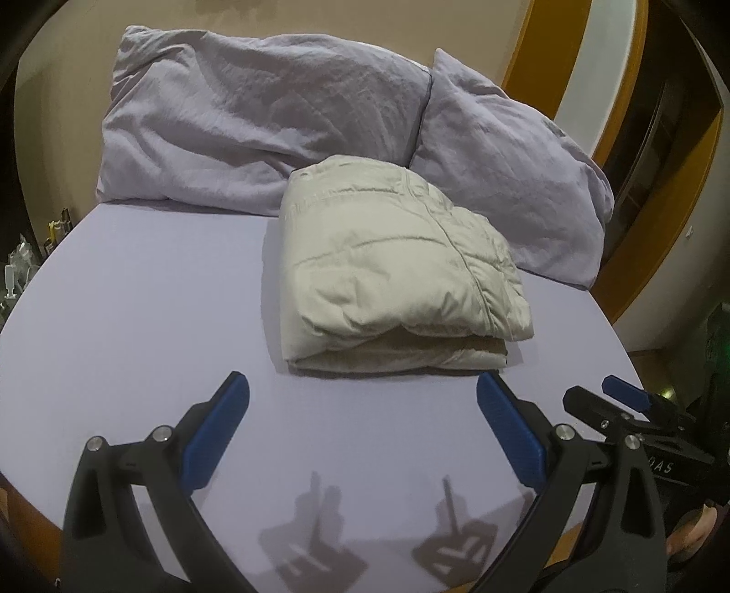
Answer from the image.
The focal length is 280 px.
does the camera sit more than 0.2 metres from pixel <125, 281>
yes
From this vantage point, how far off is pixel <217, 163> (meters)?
0.374
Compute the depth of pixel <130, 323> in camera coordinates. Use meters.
0.230
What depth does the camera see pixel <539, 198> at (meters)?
0.438
